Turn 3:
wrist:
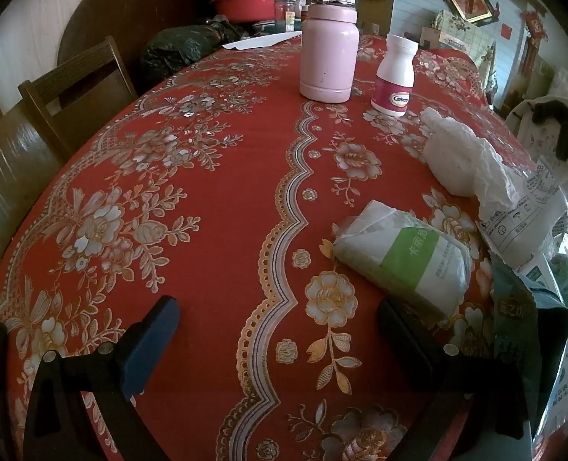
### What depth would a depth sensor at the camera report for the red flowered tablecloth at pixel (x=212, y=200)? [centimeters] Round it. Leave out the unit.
16

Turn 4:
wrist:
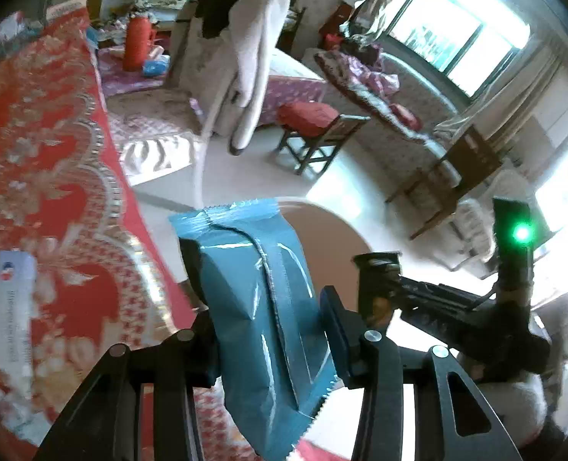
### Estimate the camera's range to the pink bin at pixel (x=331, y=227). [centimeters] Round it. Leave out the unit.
37

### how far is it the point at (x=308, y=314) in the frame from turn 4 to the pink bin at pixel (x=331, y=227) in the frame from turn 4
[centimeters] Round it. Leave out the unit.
29

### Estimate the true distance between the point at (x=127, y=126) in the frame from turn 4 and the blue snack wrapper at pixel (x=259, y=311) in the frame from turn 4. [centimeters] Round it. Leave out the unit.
80

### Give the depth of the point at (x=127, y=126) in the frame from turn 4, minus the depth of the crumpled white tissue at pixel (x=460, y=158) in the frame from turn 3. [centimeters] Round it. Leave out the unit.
43

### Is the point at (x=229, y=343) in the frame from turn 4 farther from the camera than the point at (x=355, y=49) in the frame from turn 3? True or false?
false

